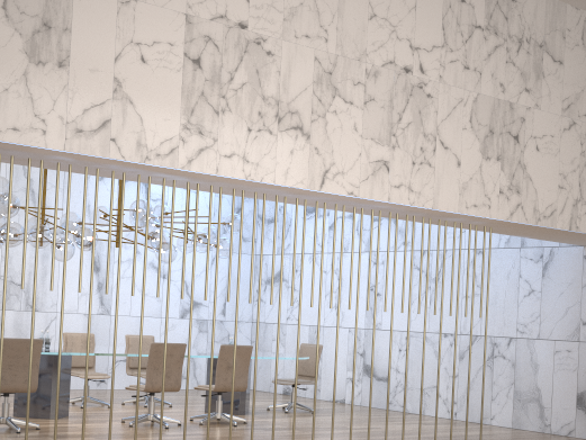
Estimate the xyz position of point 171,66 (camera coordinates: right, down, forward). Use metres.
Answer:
(-0.97, -1.21, 8.02)

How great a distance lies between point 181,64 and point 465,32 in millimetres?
3500

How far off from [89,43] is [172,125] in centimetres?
92

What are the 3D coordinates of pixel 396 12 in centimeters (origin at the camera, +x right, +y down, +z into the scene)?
(97, -195, 970)

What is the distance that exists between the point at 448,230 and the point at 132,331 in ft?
18.5

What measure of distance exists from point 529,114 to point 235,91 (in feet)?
12.9

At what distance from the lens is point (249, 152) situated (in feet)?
27.9

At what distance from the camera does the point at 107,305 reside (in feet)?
54.2

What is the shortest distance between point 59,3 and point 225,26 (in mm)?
1515

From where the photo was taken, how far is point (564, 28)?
11390 millimetres

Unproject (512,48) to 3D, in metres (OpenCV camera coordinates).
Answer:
(2.30, -1.79, 10.79)

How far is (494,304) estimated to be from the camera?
14.2 metres

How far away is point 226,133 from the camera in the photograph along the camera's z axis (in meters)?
8.34

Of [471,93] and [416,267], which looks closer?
[471,93]

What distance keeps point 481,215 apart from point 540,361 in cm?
395

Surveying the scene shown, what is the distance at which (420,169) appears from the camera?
9826mm

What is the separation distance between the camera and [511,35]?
35.4 ft

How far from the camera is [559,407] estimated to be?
13205 mm

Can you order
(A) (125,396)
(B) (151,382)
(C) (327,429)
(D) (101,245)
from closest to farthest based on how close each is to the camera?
(B) (151,382) < (C) (327,429) < (A) (125,396) < (D) (101,245)

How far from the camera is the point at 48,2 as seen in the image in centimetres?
736

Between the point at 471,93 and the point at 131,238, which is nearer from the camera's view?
the point at 471,93

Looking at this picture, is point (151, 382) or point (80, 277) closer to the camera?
point (80, 277)

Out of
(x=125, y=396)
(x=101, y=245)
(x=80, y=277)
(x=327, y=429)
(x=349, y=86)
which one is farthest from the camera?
(x=101, y=245)
